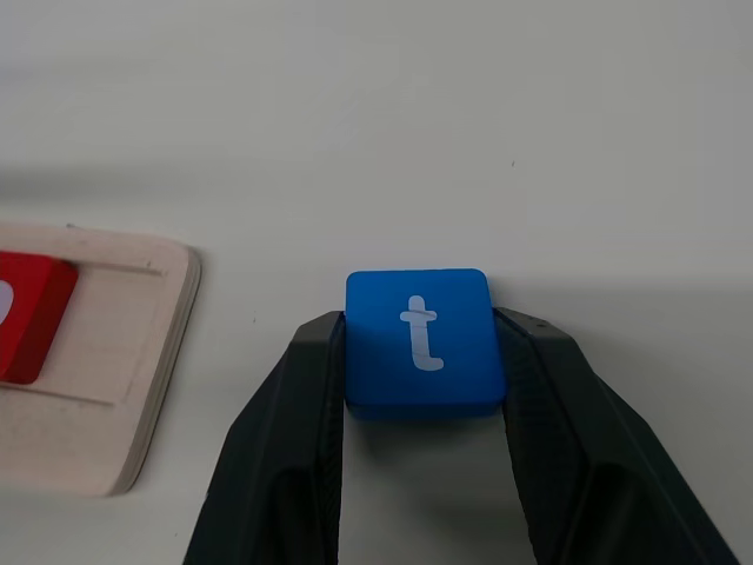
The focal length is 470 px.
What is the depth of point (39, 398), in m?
0.113
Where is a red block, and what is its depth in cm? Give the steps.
Position in the image: (38, 283)
Edges: (38, 256), (38, 376)
Span in pixels = 376 − 256 = 120 px
Physical span ≈ 3.1 cm
Depth = focal length × physical span / span in pixels = 470 × 3.1 / 120 = 12.1 cm
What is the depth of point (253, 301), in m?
0.125
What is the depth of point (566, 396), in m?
0.066
